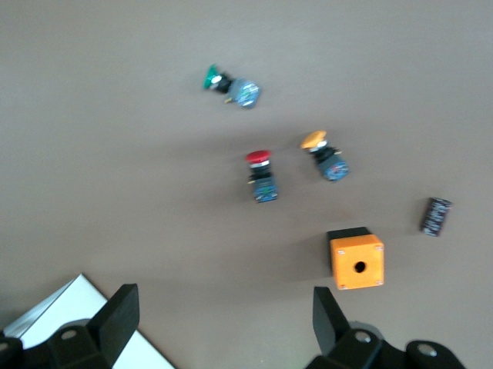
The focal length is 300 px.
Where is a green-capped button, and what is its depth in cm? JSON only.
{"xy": [231, 85], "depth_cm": 42.9}
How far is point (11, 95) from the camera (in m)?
0.455
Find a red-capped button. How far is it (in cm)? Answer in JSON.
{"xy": [260, 174], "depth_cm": 47.1}
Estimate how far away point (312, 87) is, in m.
0.453
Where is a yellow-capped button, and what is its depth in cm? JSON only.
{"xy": [324, 153], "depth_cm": 45.9}
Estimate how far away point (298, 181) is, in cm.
49.6
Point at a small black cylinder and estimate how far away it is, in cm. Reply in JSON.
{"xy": [437, 215], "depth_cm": 49.3}
